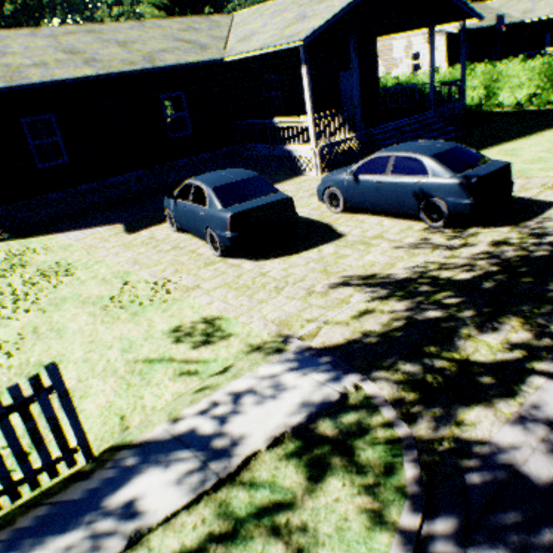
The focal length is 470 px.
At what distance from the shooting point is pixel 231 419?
5.50 metres

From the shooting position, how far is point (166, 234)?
13.4 meters

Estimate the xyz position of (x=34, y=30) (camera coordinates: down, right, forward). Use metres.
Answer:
(-9.83, -9.66, 19.18)

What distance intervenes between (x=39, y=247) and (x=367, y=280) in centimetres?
1046

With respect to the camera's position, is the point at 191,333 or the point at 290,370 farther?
the point at 191,333

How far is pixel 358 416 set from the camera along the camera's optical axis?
520 centimetres

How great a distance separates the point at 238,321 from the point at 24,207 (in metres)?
11.6

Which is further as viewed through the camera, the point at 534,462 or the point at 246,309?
the point at 246,309

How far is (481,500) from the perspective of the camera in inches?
161

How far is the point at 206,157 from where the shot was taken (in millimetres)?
19945

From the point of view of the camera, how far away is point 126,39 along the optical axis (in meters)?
19.1

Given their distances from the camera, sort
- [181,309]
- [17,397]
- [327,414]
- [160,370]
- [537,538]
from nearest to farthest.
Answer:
[537,538], [17,397], [327,414], [160,370], [181,309]

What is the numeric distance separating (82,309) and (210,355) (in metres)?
3.75

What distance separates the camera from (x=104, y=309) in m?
9.23

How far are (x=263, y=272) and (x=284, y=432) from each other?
4.90 metres

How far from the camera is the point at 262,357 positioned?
6.65 meters

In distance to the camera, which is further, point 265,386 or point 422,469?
point 265,386

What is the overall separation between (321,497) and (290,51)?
21132mm

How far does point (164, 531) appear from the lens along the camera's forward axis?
4.24m

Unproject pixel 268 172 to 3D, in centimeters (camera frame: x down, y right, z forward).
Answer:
(-428, -33, 1957)

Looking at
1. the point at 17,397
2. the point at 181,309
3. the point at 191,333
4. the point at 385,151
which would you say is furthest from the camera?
the point at 385,151

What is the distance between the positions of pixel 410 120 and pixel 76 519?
63.6 feet

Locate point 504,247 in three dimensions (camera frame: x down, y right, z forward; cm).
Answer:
(-54, 432, 887)
